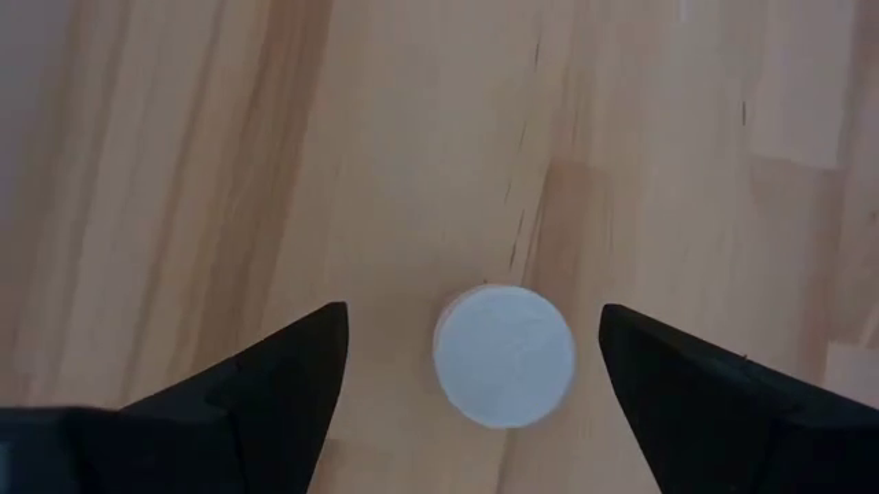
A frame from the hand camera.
I need to point straight at the white cap. How much left/right, how much up/down? Answer: right by 0.3 in and down by 0.4 in
What's the camera's distance to the white cap? Answer: roughly 4.7 in
